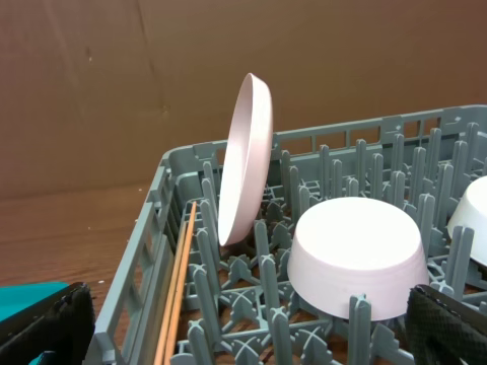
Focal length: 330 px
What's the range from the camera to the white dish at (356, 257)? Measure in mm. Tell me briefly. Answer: 244 millimetres, roughly.
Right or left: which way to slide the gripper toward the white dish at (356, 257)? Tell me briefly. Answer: right
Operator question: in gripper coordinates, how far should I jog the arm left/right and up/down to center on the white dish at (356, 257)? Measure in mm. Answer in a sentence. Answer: It's 79 millimetres to the right and 82 millimetres down in the gripper's frame.
